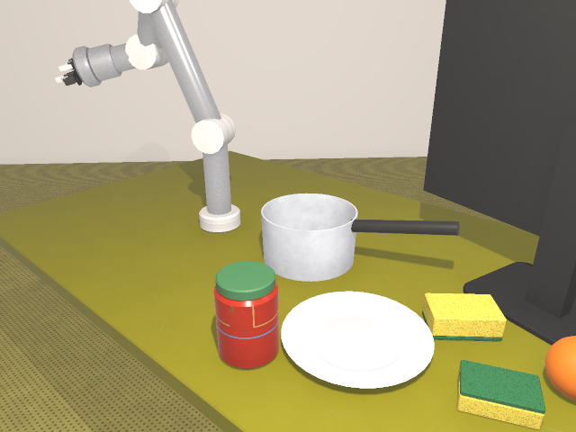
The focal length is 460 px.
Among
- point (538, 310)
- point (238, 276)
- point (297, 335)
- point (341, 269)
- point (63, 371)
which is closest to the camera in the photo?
point (238, 276)

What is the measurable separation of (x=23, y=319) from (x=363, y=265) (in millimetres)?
1660

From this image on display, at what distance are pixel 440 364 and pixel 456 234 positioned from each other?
19.9 centimetres

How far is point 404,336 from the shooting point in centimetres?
63.6

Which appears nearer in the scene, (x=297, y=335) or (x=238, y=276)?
(x=238, y=276)

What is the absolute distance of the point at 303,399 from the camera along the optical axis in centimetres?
54.3

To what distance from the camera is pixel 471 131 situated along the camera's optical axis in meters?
0.758

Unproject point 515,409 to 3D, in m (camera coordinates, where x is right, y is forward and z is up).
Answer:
(0.245, 0.500, -0.209)

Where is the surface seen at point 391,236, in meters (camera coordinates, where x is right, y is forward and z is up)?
(0.208, 0.937, -0.041)

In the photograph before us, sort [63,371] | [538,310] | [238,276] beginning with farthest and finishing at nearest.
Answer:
[63,371]
[538,310]
[238,276]

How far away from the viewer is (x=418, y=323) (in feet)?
2.131

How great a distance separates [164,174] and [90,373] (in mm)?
813

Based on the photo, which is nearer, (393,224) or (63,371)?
(393,224)

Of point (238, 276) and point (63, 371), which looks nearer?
point (238, 276)

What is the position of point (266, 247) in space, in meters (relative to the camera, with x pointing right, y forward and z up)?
(-0.037, 0.806, -0.056)

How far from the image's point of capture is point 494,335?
631mm

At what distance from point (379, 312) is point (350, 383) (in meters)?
0.162

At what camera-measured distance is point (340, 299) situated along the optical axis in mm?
709

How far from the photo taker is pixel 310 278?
778 mm

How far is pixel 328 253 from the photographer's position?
0.763m

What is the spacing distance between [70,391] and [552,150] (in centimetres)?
156.3

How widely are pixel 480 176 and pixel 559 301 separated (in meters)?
0.223

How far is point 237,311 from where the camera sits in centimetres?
54.9
